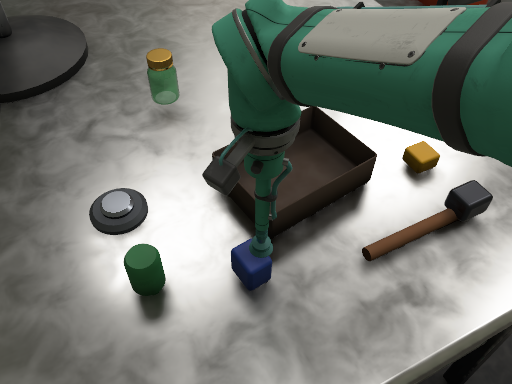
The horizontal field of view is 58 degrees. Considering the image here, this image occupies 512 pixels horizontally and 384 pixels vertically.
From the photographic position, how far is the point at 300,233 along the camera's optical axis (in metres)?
0.71

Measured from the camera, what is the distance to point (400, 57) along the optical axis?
0.807ft

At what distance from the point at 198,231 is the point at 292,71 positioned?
1.411 ft

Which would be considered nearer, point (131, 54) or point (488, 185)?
point (488, 185)

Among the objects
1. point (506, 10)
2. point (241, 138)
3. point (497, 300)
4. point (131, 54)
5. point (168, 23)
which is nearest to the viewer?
point (506, 10)

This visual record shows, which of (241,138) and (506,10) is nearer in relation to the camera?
(506,10)

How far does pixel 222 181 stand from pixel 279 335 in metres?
0.29

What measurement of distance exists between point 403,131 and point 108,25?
74.0 cm

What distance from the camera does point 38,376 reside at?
1.856 ft

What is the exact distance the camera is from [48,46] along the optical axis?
97.6cm

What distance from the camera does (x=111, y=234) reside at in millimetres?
708

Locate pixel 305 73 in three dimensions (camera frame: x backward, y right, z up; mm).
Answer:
(-315, 33, 80)

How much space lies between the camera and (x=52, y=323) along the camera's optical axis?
61.2 cm

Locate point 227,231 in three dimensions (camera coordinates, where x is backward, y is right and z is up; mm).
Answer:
(-716, -44, -61)

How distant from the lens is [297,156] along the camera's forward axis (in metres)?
0.82

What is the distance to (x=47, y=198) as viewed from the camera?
0.76m

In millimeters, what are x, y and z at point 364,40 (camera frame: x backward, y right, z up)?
(-275, 64, 90)

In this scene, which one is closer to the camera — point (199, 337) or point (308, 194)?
point (199, 337)

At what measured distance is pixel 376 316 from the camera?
62.4cm

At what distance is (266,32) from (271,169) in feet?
0.55

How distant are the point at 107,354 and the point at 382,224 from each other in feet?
1.44

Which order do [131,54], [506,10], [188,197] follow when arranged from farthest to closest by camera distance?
[131,54] → [188,197] → [506,10]

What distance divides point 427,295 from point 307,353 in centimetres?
19.2
